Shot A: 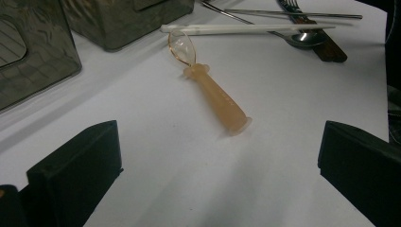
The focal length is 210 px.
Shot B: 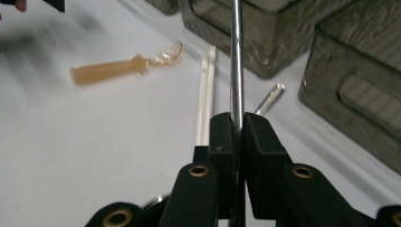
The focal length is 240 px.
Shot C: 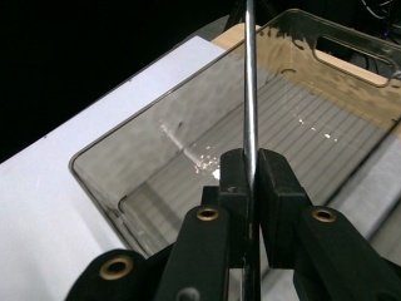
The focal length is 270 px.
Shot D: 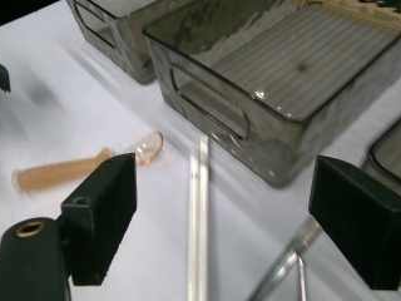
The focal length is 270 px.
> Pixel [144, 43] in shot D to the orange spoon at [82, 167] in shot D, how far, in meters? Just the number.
0.131
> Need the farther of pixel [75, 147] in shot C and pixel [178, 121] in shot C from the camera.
pixel [75, 147] in shot C
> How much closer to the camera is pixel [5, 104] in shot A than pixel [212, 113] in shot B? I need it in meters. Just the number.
0.086
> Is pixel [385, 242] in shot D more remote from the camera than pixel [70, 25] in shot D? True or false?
false
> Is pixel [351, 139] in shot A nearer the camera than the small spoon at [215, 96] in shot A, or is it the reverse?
pixel [351, 139] in shot A
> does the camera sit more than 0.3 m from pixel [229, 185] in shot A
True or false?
false
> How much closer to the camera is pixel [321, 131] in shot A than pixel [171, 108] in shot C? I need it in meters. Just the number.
0.061
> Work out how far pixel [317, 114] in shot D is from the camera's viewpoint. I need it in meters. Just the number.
0.149
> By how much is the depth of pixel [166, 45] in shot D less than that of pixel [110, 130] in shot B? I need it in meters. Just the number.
0.037
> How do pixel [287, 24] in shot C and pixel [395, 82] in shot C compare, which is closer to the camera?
pixel [395, 82] in shot C
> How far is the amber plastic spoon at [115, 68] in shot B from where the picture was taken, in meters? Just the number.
0.276
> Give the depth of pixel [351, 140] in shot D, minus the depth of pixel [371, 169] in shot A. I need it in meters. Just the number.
0.160
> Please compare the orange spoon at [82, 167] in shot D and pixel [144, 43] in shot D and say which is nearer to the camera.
orange spoon at [82, 167] in shot D
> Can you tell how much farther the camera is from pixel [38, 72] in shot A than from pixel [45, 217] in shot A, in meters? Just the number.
0.104
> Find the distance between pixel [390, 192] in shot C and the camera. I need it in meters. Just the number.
0.220
